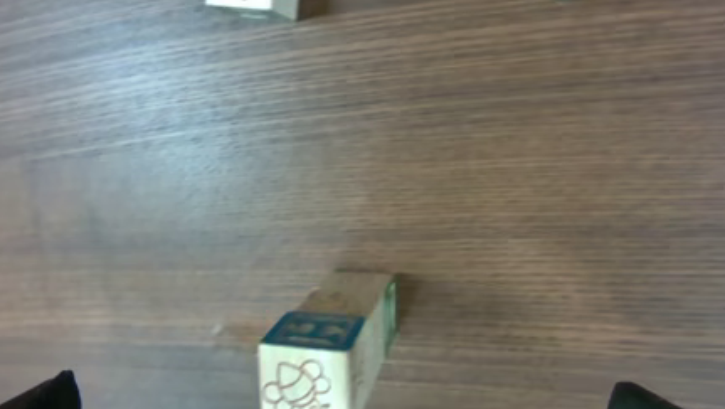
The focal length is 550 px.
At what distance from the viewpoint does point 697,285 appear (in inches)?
8.93

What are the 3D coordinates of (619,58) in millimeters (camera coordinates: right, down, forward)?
(102, -58, 220)

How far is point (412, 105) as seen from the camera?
9.45 inches

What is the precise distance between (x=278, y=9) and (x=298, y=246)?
108 mm

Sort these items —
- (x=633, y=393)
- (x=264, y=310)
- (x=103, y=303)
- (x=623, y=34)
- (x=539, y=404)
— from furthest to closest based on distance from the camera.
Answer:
(x=103, y=303) > (x=264, y=310) > (x=539, y=404) > (x=623, y=34) > (x=633, y=393)

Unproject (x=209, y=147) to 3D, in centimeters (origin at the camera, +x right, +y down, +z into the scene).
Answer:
(-7.5, -2.8, 26.4)

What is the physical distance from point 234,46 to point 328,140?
63 mm

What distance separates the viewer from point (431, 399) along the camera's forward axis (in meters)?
0.26

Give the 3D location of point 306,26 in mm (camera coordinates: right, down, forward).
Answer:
(-25, -80, 245)

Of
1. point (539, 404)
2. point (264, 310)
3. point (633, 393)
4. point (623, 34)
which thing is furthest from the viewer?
point (264, 310)

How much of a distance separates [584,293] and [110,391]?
0.25 meters

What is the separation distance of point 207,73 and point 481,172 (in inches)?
5.36

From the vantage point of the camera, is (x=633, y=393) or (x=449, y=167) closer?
(x=633, y=393)

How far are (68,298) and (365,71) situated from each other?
0.21m

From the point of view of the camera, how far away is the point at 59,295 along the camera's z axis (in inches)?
11.70

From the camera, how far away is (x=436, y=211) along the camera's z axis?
0.24 m

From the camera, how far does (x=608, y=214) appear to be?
0.754 feet

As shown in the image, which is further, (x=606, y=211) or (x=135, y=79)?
(x=135, y=79)

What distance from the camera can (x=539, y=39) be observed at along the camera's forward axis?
0.23 metres

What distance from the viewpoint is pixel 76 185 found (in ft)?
0.93

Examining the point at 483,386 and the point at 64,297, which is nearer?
the point at 483,386

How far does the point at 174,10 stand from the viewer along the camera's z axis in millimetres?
257

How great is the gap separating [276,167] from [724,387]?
21.5cm
